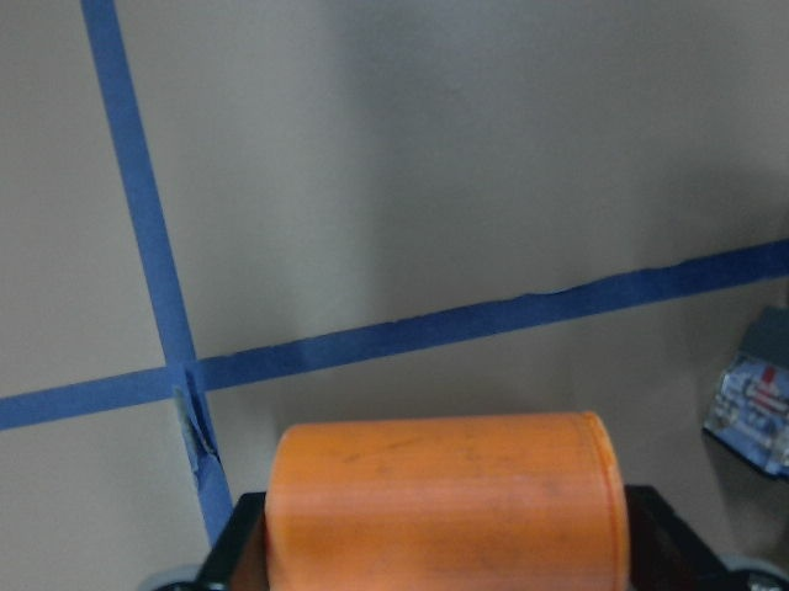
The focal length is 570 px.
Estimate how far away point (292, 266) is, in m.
0.169
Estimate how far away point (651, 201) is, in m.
0.159
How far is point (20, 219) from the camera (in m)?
0.174
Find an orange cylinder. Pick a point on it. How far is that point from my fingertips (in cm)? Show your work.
Where the fingertips would meet: at (442, 502), depth: about 16.0 cm
Orange cylinder: at (491, 504), depth: about 11.8 cm
Ahead = object depth - fingertip depth = 11.8 - 16.0 = -4.2 cm
Right of the fingertips: about 0.7 cm
Down from the fingertips: about -1.5 cm
Total distance = sqrt(ahead^2 + right^2 + down^2) = sqrt((-4.2)^2 + 0.7^2 + (-1.5)^2) = 4.5 cm
